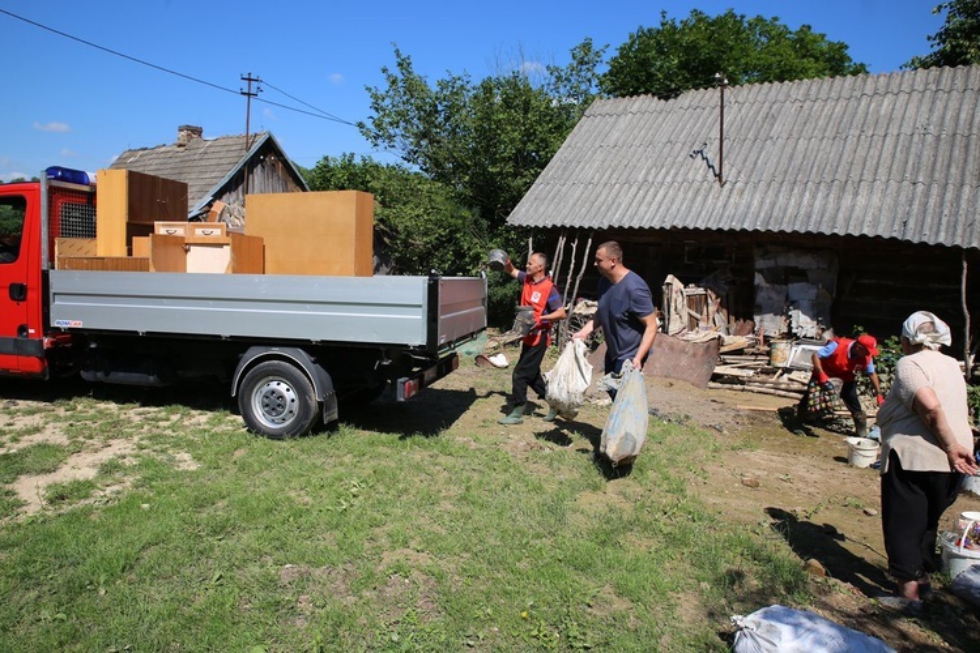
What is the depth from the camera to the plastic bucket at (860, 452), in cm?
607.0
